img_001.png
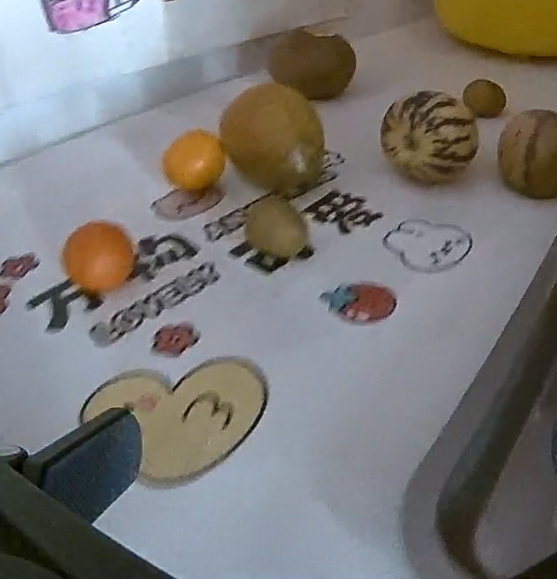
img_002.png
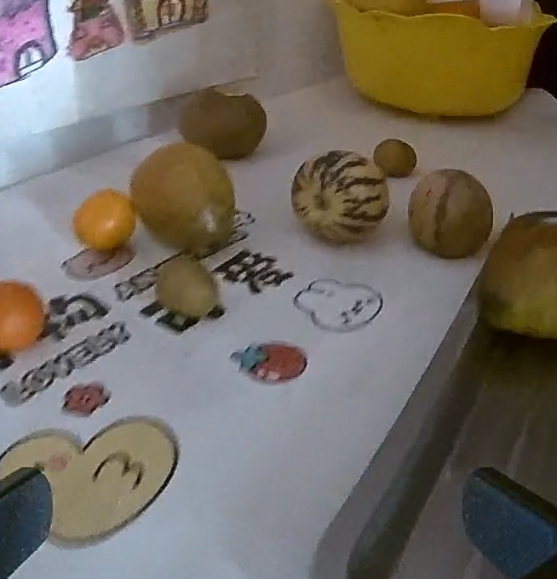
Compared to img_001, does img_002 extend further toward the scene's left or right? right
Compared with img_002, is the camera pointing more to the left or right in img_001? left
